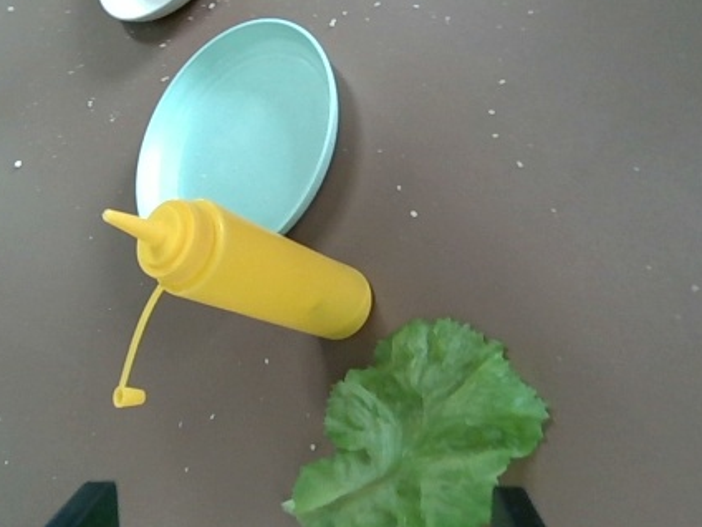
| camera range to the spot at [297, 126] | 46.9 cm |
| the spot at [682, 284] distance from viewpoint | 30.7 cm |
| the spot at [227, 367] depth from viewpoint | 45.8 cm |
| the spot at [80, 169] depth (from camera) | 62.9 cm |
| the spot at [214, 2] depth from viewpoint | 57.2 cm |
